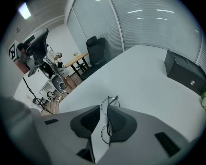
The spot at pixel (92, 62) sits 1202 millimetres from the camera.
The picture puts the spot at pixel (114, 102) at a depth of 163 millimetres.
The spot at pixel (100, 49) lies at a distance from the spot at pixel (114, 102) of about 1086 millimetres.
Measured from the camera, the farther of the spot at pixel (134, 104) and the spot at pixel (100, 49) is the spot at pixel (100, 49).
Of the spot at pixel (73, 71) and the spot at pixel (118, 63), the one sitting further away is the spot at pixel (73, 71).
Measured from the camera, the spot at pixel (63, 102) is 227 millimetres away.
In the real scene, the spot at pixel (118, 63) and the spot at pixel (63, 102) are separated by 432 millimetres, point to point.
